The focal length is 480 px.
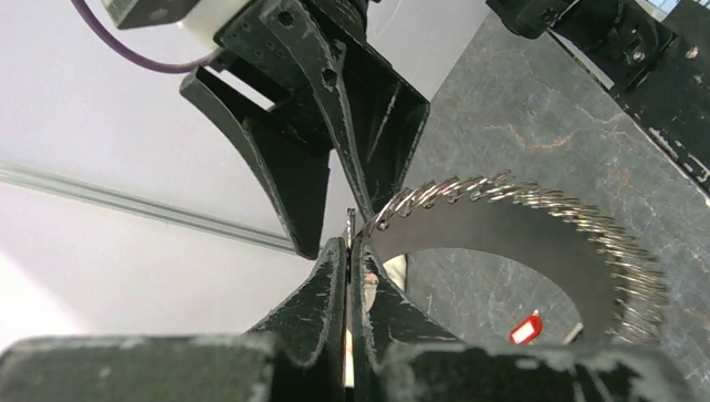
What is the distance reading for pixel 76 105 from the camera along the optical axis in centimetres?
88.3

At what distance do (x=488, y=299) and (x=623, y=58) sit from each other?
320 millimetres

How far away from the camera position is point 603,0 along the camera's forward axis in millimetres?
504

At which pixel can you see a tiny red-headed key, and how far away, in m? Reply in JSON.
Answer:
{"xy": [525, 329], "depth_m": 0.537}

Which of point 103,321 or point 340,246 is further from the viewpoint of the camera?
point 103,321

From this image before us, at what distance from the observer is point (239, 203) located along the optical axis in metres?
1.08

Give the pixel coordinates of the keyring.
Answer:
(566,226)

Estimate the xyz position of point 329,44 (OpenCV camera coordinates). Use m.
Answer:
(-0.012, -0.072, 0.219)

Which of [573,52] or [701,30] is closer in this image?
[701,30]

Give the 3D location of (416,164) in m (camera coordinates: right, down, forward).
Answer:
(0.113, -0.068, 0.882)

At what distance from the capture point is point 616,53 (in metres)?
0.51

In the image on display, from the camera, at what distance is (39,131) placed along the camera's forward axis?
909mm

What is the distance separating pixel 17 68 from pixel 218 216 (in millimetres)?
474

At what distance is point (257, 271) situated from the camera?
1082 millimetres

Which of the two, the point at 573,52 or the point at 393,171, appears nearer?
the point at 393,171

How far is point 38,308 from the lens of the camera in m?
0.81

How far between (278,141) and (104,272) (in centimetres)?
78.4

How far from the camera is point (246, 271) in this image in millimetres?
1069

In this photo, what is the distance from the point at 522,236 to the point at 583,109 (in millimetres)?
462
